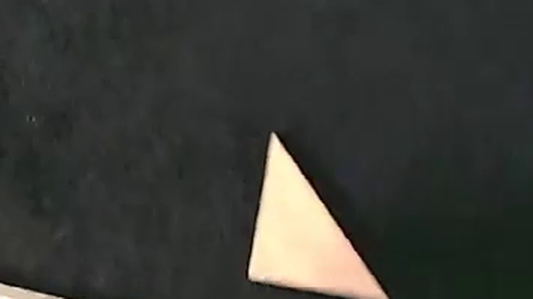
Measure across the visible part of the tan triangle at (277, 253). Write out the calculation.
Actual span ≈ 2.6 cm
Endpoints: (248, 274), (333, 216)
Apparent span = √((333 - 248)² + (274 - 216)²) = 103 px
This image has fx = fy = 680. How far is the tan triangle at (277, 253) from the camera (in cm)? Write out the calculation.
Depth = focal length · actual span / apparent span = 680 · 2.6 / 103 = 17.2 cm
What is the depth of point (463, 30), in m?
0.171
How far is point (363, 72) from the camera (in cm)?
17.1
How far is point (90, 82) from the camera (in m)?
0.168
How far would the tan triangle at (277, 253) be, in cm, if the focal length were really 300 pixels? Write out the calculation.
Depth = focal length · actual span / apparent span = 300 · 2.6 / 103 = 7.6 cm
